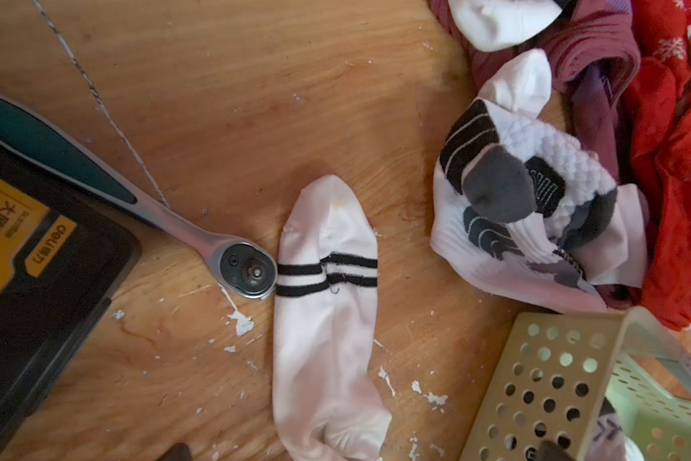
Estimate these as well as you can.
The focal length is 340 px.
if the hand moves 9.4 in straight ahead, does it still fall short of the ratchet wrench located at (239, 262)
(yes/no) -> No.
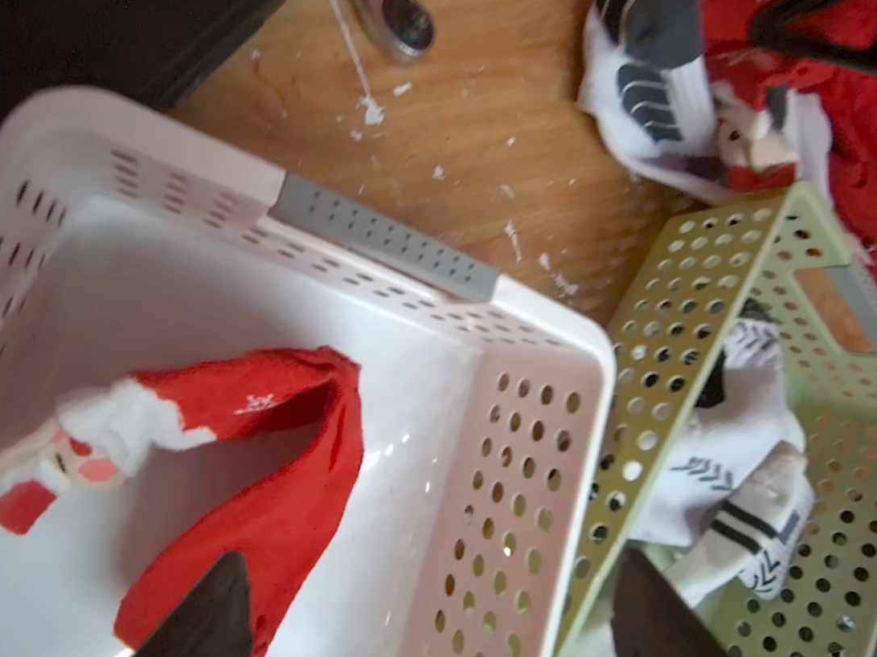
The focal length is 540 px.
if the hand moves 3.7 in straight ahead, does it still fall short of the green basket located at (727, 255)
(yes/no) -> Yes.
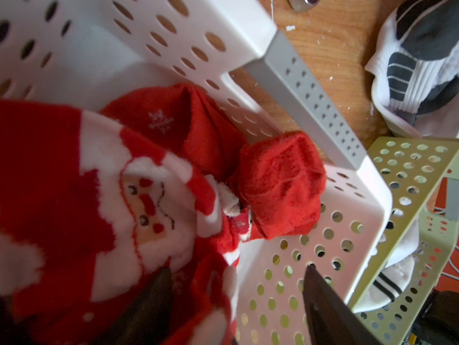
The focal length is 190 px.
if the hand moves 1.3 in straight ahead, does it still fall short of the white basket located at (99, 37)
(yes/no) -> Yes.
